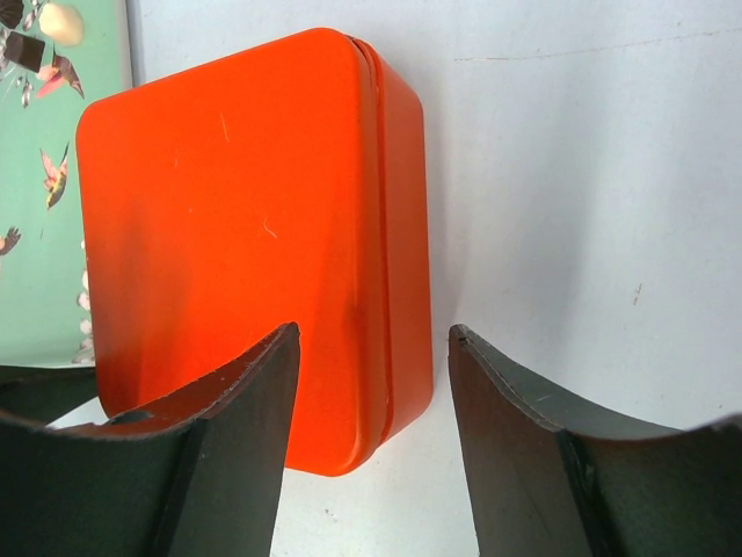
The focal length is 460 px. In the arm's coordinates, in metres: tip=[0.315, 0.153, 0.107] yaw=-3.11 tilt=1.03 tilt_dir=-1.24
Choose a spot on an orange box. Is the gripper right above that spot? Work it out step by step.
Orange box: pixel (253, 180)
Spot straight below the gripper: (453, 325)
Gap right in the picture: about -0.066 m
Gap up in the picture: about 0.064 m
Picture right, in the arm's axes = (cos(yaw), sin(yaw)) = (cos(-3.11), sin(-3.11)) = (-1.000, -0.032)
Picture up, in the arm's axes = (-sin(yaw), cos(yaw)) = (0.032, -1.000)
Move = gap right * picture right + gap up * picture up = -0.066 * (-1.000, -0.032) + 0.064 * (0.032, -1.000) = (0.068, -0.062) m
Target = tip + move = (0.315, 0.153) + (0.068, -0.062) = (0.383, 0.091) m
Distance to move = sqrt(0.068^2 + (-0.062)^2) = 0.092 m
Lined up (within 0.02 m)? 0.092 >= 0.02, so no
